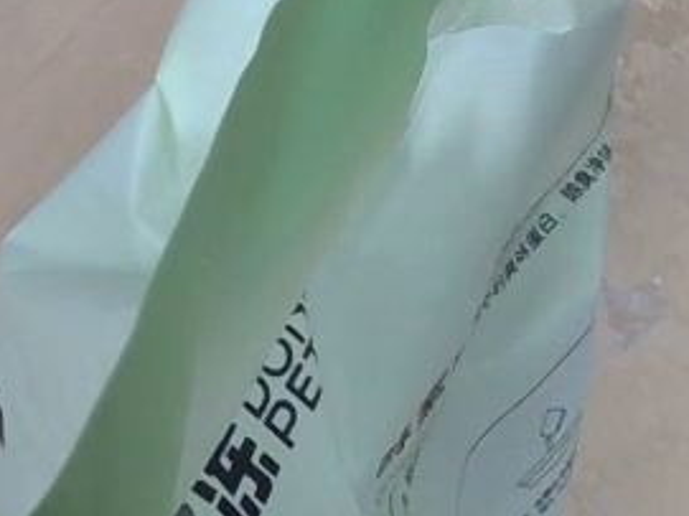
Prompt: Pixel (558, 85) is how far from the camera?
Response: About 7.9 in.

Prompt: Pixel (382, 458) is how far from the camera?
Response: About 7.6 in.

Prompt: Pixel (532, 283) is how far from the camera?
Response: About 10.2 in.

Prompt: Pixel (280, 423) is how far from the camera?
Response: About 6.6 in.

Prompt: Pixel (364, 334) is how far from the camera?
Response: About 7.2 in.

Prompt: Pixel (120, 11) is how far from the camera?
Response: About 19.6 in.

